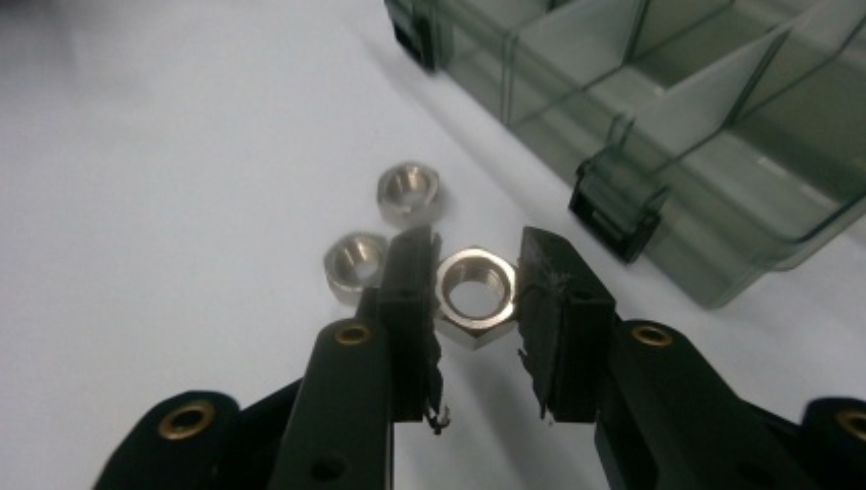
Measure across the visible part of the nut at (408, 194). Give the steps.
Actual span ≈ 2.0 cm
Edge pixels: (378, 194), (438, 194)
Span in the image = 438 - 378 = 60 px
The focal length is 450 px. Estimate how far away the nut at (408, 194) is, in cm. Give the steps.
Depth = focal length * actual span / span in the image = 450 * 2.0 / 60 = 15.0 cm
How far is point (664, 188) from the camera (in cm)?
11.1
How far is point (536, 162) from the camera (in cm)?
16.6
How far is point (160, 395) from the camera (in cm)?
13.3
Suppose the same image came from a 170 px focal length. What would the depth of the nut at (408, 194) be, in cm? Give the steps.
Depth = focal length * actual span / span in the image = 170 * 2.0 / 60 = 5.7 cm
